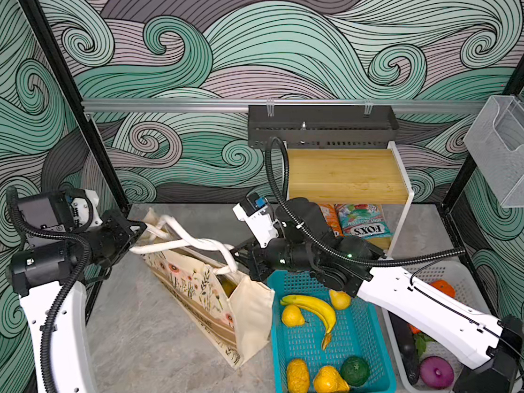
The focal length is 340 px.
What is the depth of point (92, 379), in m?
0.417
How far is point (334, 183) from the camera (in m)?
0.819
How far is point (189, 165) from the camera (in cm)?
115.9
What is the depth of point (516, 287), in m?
0.947
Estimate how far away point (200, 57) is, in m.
0.886
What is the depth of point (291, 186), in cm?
81.5
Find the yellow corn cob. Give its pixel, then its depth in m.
(298, 378), 0.799 m
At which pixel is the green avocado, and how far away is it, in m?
(354, 371), 0.807 m
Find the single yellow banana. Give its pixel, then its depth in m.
(317, 306), 0.913 m
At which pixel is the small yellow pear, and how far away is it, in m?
(292, 315), 0.909 m
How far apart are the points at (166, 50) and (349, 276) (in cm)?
75.6
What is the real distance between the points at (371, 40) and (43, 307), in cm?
88.8
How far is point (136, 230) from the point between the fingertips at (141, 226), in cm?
3.6
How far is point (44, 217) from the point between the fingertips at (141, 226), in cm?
22.0
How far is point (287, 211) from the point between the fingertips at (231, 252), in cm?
22.7
